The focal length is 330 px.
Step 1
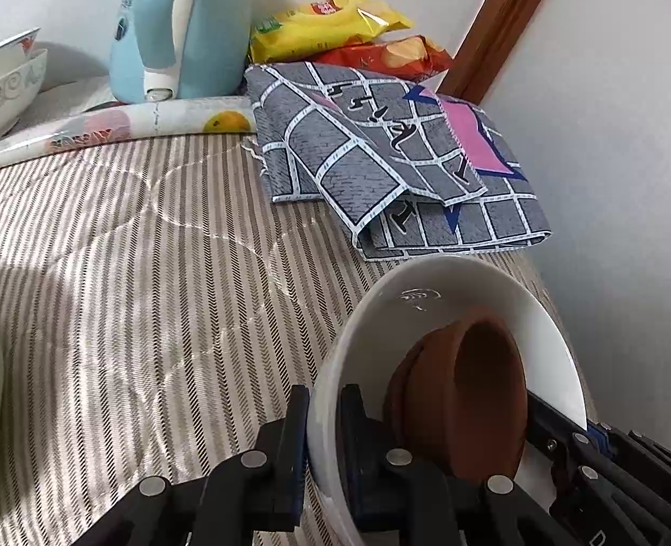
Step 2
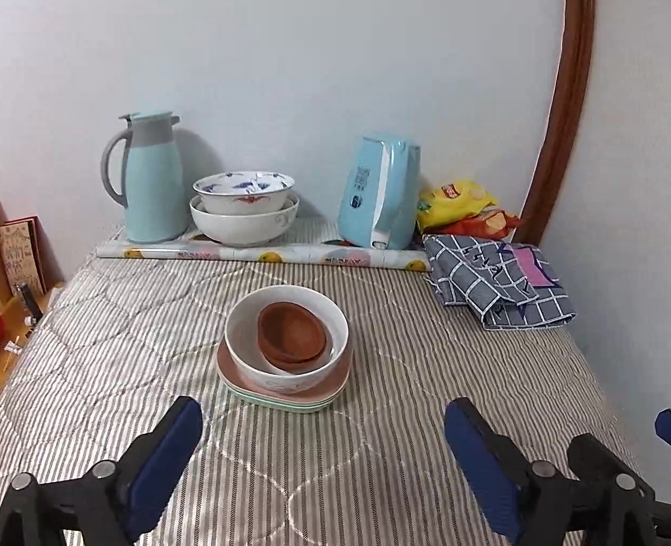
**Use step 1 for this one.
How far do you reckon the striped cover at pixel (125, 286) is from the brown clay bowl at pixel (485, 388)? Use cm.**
Estimated: 18.9 centimeters.

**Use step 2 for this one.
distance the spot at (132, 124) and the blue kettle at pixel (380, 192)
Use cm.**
Estimated: 44.1 centimeters.

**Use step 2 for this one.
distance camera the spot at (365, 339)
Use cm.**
The depth is 42.0 centimeters.

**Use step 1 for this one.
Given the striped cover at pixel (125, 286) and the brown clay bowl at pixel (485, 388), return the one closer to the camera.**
Pretty sure it's the brown clay bowl.

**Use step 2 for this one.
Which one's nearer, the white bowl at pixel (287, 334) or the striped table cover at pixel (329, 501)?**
The striped table cover is closer.

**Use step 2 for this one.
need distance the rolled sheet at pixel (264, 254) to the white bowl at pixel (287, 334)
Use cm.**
Around 22.4 centimeters.

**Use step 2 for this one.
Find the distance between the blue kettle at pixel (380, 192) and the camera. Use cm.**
Roughly 53.5 centimeters.

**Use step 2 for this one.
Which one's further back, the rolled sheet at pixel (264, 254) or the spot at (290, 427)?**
The rolled sheet at pixel (264, 254) is more distant.

